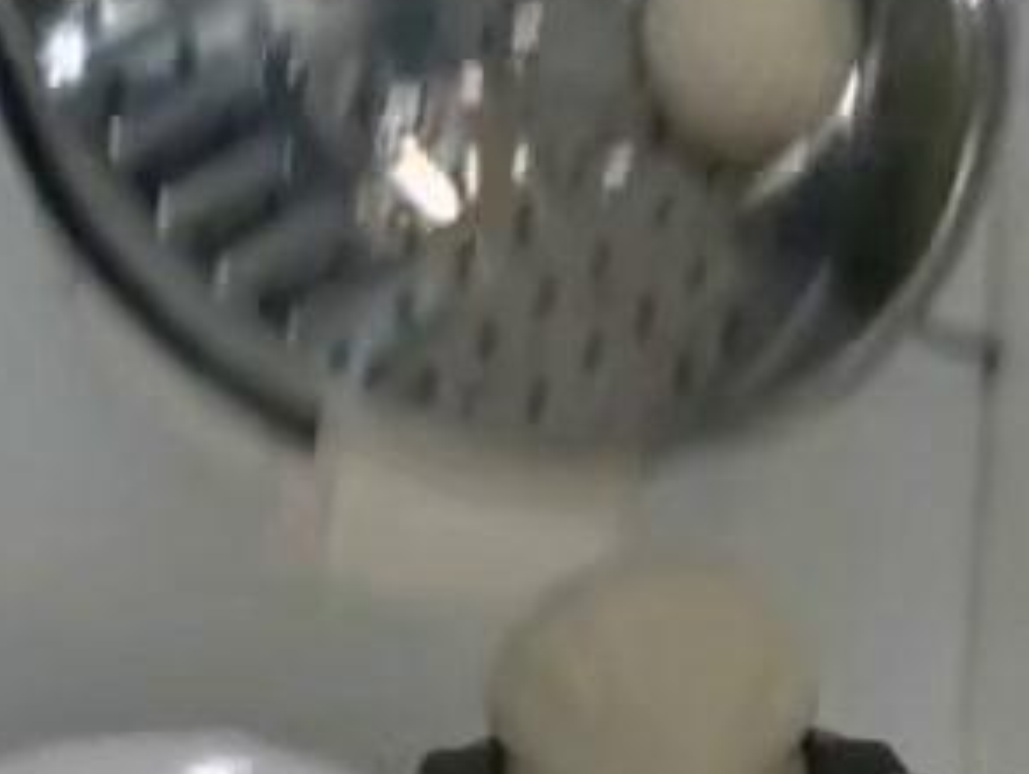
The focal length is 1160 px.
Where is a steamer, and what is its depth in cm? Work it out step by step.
Pixel: (495, 120)
Endpoints: (22, 148), (995, 148)
Size in pixels = 995 - 22 = 973 px
Real size ≈ 28.1 cm
Distance from the camera = focal length · real size / size in pixels = 1160 · 28.1 / 973 = 33.5 cm
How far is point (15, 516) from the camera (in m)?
0.434
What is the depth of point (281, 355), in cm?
32.2
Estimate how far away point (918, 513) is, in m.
0.596
